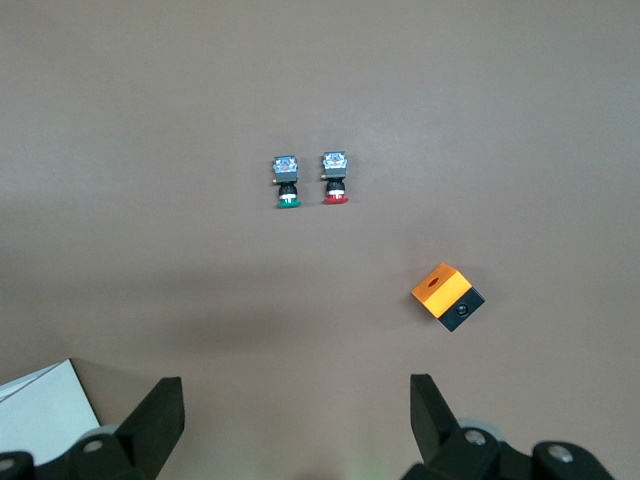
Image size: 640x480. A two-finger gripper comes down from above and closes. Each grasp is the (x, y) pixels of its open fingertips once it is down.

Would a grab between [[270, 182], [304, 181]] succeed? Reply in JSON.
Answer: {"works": true}

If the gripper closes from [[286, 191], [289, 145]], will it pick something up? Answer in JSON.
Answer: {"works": false, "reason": "finger_hits_object"}

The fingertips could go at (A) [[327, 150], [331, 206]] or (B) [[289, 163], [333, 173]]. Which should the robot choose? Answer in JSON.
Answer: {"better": "A", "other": "finger_hits_object"}

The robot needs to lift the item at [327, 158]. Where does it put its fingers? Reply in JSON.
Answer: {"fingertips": [[319, 179], [351, 177]]}

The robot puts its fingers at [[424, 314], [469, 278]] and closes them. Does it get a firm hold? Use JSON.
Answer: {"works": true}

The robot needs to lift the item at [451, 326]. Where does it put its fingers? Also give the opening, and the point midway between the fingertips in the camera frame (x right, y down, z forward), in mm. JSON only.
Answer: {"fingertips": [[427, 317], [469, 277]], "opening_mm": 90, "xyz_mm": [196, 87, 604]}

